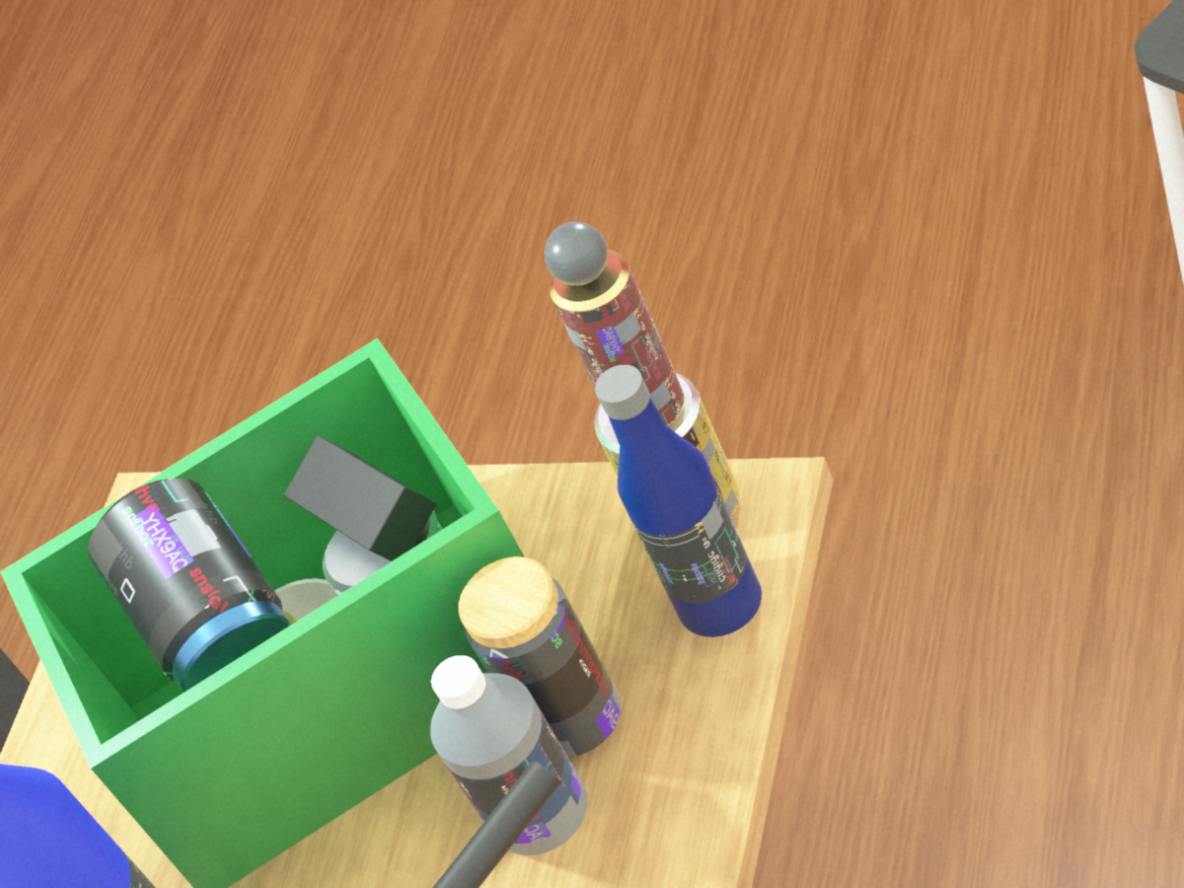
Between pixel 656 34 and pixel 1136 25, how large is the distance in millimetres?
677

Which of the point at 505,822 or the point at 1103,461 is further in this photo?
the point at 1103,461

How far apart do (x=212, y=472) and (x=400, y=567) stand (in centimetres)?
19.8

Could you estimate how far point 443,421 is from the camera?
305.5 centimetres

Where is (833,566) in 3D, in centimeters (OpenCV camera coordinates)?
(27.0, 13.8, 271.7)

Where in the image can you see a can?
[619, 332]

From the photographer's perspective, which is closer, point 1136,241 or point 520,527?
point 520,527

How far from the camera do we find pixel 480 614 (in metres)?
1.520

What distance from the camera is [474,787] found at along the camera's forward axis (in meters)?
1.512

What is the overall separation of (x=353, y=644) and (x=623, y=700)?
0.639 ft

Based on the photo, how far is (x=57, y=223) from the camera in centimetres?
356.7

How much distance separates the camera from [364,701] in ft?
5.188

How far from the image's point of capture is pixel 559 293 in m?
1.534

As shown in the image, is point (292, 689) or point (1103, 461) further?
point (1103, 461)

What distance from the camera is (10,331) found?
3.442 meters

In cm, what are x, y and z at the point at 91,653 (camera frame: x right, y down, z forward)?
(-35.2, 14.8, 170.6)

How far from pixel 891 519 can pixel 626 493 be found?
4.053ft

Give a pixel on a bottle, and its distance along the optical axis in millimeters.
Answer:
(501, 747), 1486 millimeters

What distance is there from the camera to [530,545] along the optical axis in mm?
1738
